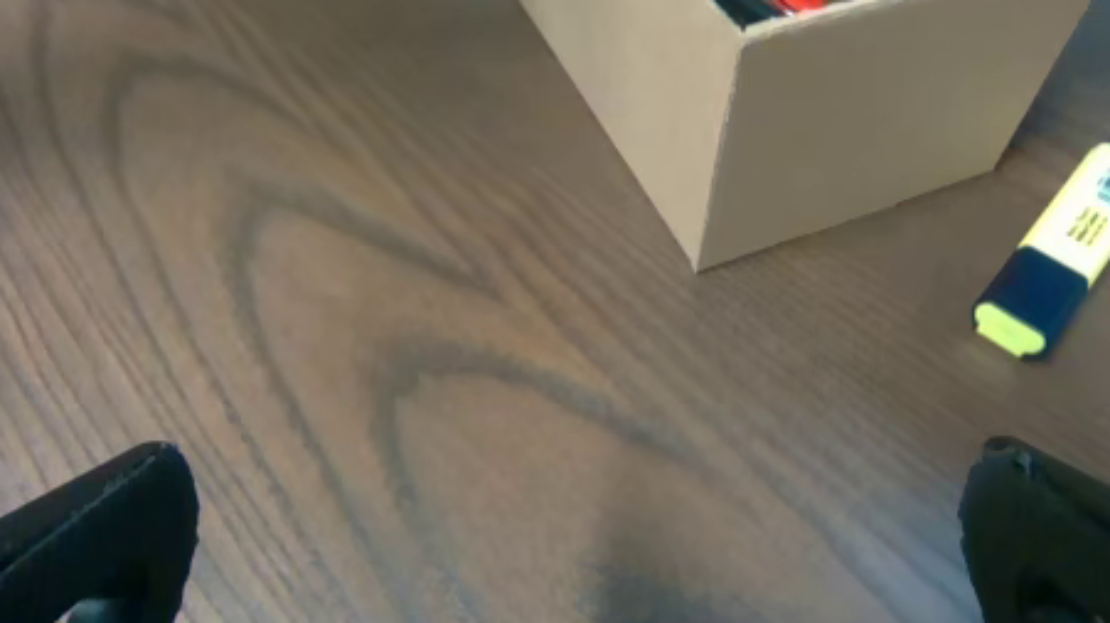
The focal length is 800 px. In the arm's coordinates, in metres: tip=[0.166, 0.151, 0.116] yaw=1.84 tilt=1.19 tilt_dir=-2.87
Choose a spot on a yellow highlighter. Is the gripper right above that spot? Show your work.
Yellow highlighter: at (1032, 299)
Going straight down, the gripper lands: below the image
Error right in the image ≈ 0.147 m
Error up in the image ≈ 0.116 m
Image right, in the arm's axes = (cos(yaw), sin(yaw)) = (cos(1.84), sin(1.84)) = (-0.266, 0.964)
Image up, in the arm's axes = (-sin(yaw), cos(yaw)) = (-0.964, -0.266)
Move = error right · image right + error up · image up = 0.147 · (-0.266, 0.964) + 0.116 · (-0.964, -0.266) = (-0.151, 0.111) m
Goal = tip + move = (0.166, 0.151) + (-0.151, 0.111) = (0.015, 0.262) m
Length of the move = √((-0.151)² + 0.111²) = 0.187 m
Lined up (within 0.02 m)? 0.187 ≥ 0.02, so no
